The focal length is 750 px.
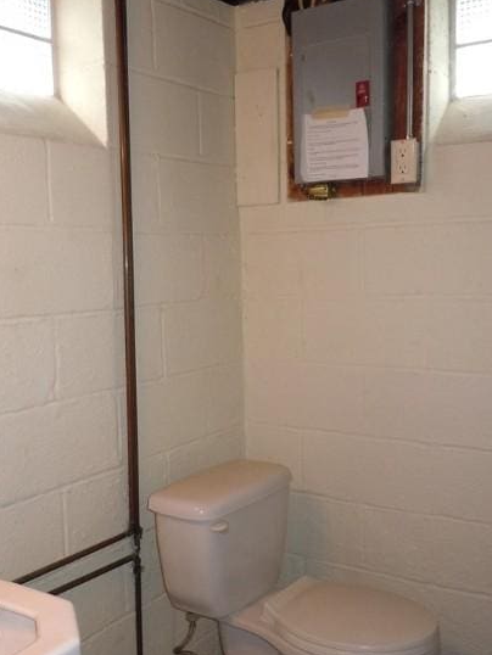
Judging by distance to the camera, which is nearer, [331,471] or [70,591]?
[70,591]

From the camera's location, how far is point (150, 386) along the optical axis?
2188mm

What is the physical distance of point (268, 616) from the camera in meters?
2.04

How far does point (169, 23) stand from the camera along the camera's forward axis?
224cm

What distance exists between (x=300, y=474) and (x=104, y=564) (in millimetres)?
747

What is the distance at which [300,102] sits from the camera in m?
2.33

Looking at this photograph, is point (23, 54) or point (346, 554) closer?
point (23, 54)

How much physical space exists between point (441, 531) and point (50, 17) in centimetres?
186

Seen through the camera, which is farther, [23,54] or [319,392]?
[319,392]

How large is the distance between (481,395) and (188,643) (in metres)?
1.19

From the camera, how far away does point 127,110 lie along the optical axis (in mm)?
2038

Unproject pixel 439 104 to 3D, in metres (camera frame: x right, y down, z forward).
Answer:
(0.57, -0.66, 2.26)

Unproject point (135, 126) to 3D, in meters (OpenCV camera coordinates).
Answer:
(-0.31, -0.57, 2.11)

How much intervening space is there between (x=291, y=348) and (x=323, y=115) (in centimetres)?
74

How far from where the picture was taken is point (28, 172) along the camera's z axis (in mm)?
1795

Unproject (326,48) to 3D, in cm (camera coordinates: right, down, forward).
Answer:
(24, -83, 226)

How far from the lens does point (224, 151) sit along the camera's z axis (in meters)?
2.49

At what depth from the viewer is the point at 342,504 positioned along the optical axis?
95.4 inches

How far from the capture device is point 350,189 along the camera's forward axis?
7.65 feet

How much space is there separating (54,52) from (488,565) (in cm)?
192

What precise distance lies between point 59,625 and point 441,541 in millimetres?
1439
